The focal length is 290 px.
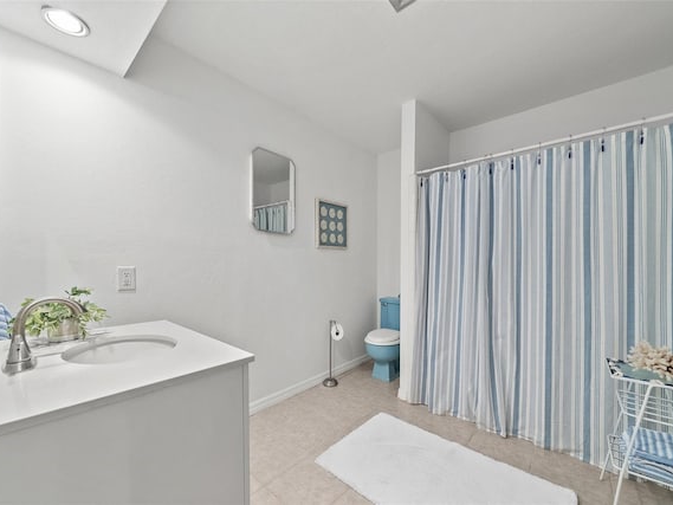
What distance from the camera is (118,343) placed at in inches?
49.7

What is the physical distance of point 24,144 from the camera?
130 centimetres

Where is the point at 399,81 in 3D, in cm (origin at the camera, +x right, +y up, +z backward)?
(45, 121, -206)

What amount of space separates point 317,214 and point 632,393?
231 cm

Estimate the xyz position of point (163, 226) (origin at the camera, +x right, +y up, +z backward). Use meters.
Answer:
(-0.99, 0.15, -1.71)

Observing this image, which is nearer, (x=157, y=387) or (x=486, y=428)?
(x=157, y=387)

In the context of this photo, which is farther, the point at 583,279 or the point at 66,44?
the point at 583,279

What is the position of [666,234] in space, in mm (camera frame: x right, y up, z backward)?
(1652, 89, -1432)

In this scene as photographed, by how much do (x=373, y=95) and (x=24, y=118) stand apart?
198 centimetres

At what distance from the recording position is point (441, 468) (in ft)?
5.12

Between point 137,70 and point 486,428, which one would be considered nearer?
point 137,70

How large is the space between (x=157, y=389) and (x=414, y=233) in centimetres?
196

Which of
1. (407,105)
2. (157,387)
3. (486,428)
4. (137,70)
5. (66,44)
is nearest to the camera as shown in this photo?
(157,387)

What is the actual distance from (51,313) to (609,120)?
339 cm

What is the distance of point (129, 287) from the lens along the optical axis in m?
1.58

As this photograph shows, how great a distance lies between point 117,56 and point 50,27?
0.23 meters

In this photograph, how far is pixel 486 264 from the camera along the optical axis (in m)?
1.99

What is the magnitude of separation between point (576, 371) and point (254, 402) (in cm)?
207

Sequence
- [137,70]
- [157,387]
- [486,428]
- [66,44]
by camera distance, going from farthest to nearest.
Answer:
[486,428] > [137,70] > [66,44] > [157,387]

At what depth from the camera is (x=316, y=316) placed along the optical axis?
265 centimetres

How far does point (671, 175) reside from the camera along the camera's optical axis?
4.65 feet

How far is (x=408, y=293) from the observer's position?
93.3 inches

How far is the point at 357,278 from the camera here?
3.12 m
